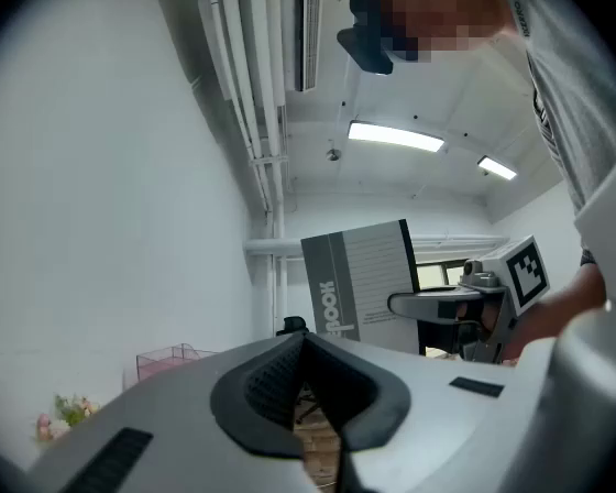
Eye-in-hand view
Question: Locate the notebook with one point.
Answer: 371,286

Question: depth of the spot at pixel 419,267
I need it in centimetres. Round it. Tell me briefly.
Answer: About 266 cm.

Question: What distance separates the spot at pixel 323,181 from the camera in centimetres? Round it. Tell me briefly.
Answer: Looks like 259 cm.

